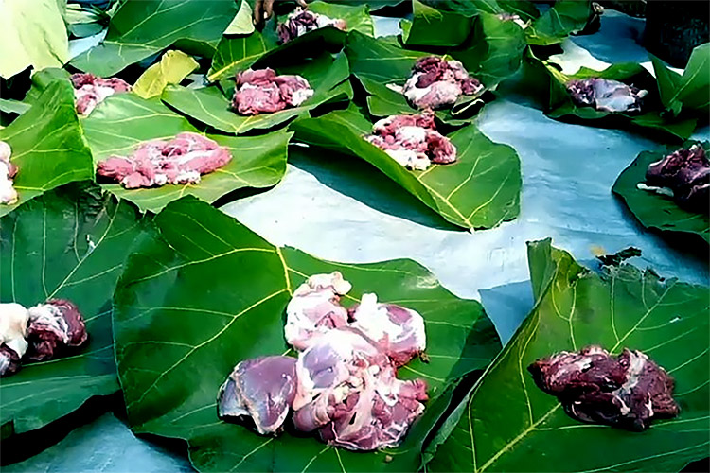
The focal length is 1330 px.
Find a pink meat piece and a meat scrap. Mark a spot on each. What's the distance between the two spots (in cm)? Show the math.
Pink meat piece: at (167, 162), depth ≈ 152.3 cm
Meat scrap: at (335, 370), depth ≈ 116.6 cm
Difference across the image ≈ 28.4 cm
Depth difference = 152.3 − 116.6 = 35.7 cm
Distance = √(difference across the image² + depth difference²) = √(28.4² + 35.7²) = 45.6 cm
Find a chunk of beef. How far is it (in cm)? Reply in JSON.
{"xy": [607, 387], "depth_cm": 117.4}
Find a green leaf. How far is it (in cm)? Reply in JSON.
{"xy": [435, 185], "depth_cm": 150.5}
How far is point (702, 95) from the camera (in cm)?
166.2
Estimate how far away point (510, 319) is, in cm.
132.1
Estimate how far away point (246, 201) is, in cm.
149.6
